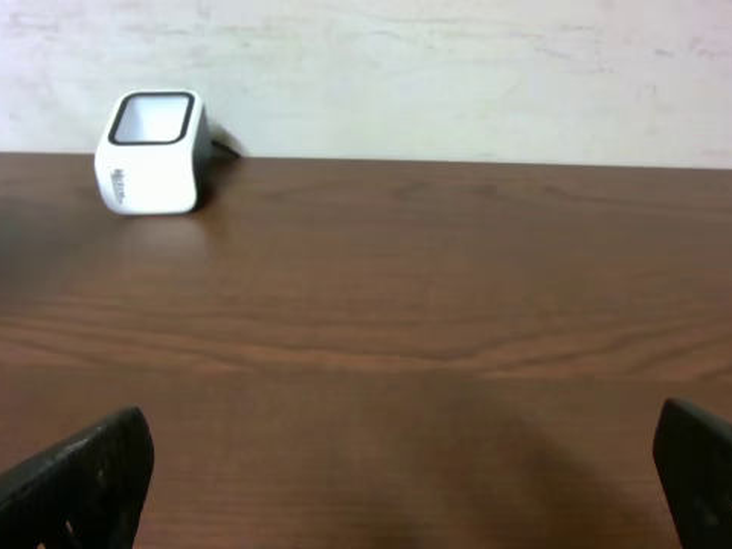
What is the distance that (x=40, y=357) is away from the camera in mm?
329

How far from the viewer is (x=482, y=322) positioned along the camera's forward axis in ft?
1.129

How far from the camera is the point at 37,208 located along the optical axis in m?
0.497

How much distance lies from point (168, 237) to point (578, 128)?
45.1 cm

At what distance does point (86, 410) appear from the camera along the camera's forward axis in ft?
0.958

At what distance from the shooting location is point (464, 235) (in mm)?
441

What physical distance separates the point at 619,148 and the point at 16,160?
70.3 cm

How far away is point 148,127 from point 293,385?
0.319m

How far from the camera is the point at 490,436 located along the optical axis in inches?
10.49

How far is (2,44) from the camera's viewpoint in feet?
1.794

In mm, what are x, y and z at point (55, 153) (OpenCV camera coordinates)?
(-371, -146, 612)

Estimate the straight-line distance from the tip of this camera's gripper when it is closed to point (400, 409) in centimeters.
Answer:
19.5

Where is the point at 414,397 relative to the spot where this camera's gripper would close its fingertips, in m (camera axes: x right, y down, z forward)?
(0.023, 0.038, 0.197)

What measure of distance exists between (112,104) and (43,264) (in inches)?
9.57

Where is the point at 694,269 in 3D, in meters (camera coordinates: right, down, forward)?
(0.272, -0.004, 0.391)

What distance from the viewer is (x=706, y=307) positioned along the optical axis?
1.156ft

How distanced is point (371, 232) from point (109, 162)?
240 millimetres

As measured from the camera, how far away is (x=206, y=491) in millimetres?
248

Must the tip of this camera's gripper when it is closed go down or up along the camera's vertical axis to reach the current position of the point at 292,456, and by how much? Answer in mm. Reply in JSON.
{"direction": "down", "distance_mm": 61}

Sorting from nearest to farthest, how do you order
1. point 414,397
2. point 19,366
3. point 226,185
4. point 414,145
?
point 414,397
point 19,366
point 226,185
point 414,145

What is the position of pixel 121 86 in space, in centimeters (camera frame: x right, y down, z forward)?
(-27.0, -20.9, 56.1)

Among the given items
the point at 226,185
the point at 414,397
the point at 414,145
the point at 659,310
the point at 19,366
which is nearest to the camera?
the point at 414,397

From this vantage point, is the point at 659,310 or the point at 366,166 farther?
the point at 366,166

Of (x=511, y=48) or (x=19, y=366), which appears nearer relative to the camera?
(x=19, y=366)

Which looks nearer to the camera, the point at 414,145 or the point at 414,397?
the point at 414,397

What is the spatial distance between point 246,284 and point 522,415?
8.86 inches

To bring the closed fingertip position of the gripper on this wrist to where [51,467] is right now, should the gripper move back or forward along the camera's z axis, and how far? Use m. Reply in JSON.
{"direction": "back", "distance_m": 0.021}
